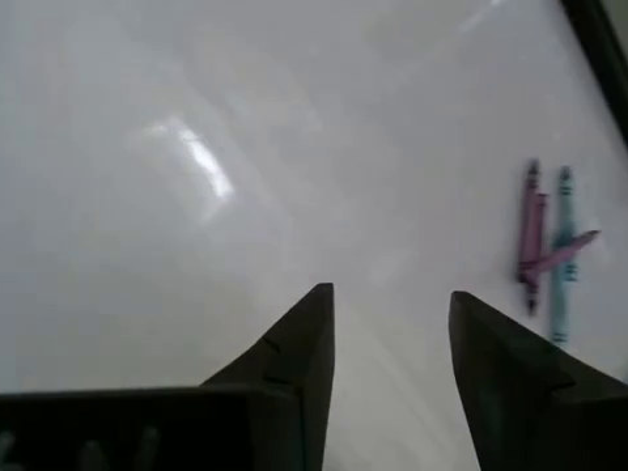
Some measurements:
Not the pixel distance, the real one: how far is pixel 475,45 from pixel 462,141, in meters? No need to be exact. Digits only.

0.08

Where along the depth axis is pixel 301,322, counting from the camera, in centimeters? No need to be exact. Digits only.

8

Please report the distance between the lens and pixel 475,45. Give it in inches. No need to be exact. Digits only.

12

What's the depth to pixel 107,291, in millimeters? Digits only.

209

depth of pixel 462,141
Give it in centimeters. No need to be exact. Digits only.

29

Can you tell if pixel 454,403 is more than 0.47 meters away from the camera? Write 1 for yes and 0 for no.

0

